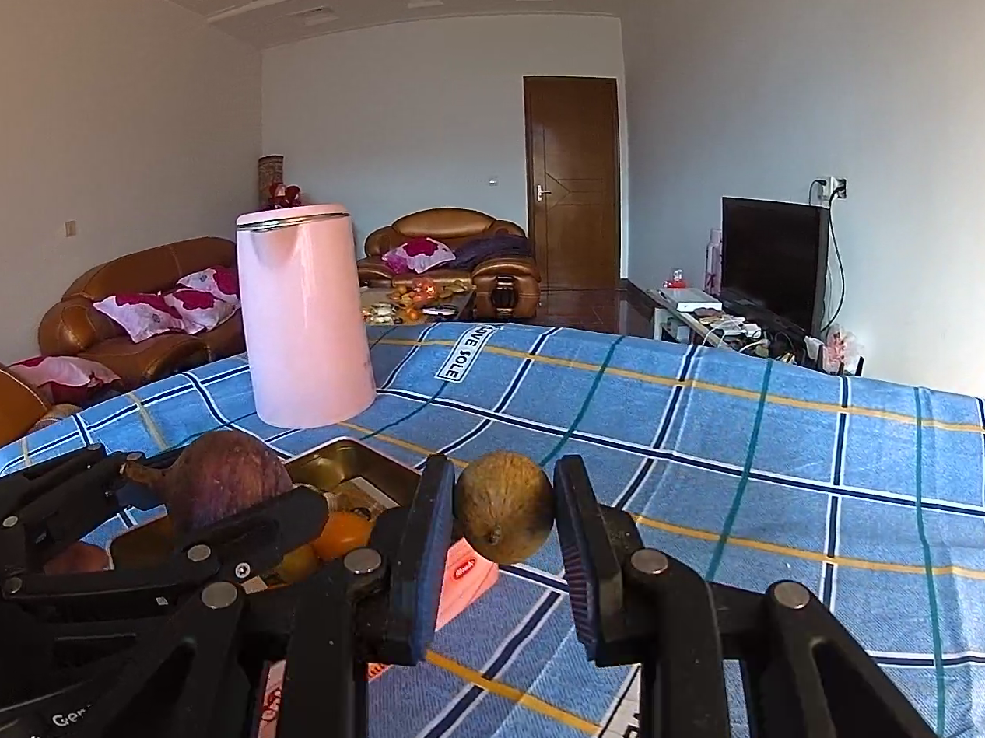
Towing the pink kettle and the smaller greenish-brown fruit seen at column 504, row 499 away from the lens together, is the pink kettle the trailing one? -> no
Which is nearer the left edge of the frame, the smaller greenish-brown fruit seen at column 504, row 499 or the pink kettle? -> the pink kettle
Looking through the camera, which side of the pink kettle does the smaller greenish-brown fruit seen at column 504, row 499 sit on, left or right? -> right
If a slot were just wide enough for the pink kettle to pass through, could the smaller greenish-brown fruit seen at column 504, row 499 pass through it too? -> yes
If the image is revealed gradually from the bottom up, which of the smaller greenish-brown fruit seen at column 504, row 499 or the pink kettle appears last? -> the pink kettle
Is the pink kettle more likely than the smaller greenish-brown fruit seen at column 504, row 499 to fit entirely within the robot hand? -> no
